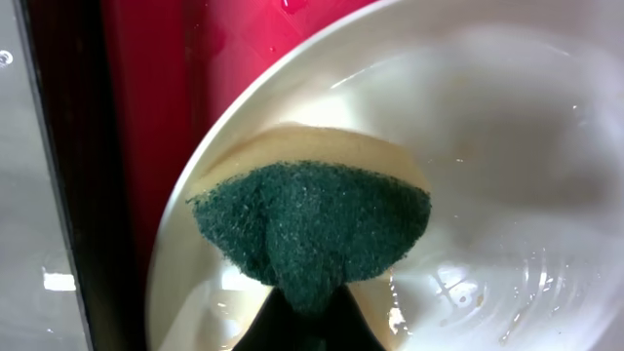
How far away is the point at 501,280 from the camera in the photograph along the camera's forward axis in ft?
0.343

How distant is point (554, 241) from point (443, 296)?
4.0cm

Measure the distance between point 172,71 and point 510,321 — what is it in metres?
0.134

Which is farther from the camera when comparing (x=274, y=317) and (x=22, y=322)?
(x=22, y=322)

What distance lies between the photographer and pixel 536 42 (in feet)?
0.276

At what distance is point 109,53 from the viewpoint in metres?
0.073

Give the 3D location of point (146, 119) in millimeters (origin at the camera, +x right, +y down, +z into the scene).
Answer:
(-43, -15, 81)

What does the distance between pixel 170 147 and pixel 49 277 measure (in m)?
0.059

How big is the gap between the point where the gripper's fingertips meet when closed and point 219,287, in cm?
2.7

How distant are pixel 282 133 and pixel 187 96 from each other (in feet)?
0.093

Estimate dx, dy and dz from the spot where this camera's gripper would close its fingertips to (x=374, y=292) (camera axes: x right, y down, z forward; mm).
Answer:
(21, 4, 7)

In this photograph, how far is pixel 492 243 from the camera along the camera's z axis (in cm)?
10.0

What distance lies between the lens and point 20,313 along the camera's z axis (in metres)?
0.101

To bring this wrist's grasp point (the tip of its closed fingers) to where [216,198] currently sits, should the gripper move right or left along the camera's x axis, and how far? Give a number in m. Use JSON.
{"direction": "left", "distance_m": 0.021}

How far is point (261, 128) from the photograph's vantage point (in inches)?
3.46

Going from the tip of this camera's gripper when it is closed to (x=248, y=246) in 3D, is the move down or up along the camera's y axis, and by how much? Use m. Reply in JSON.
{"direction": "up", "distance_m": 0.017}

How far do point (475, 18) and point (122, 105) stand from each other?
93 mm

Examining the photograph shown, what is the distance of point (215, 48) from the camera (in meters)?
0.085

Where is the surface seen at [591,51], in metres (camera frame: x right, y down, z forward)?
(0.076, -0.034, 0.085)

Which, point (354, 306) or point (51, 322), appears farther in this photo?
point (51, 322)

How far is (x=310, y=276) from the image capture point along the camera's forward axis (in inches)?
2.87

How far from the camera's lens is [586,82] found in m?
0.087

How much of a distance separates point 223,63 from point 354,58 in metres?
0.036

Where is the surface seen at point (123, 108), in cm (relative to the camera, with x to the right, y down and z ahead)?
(-4.6, -1.7, 7.7)
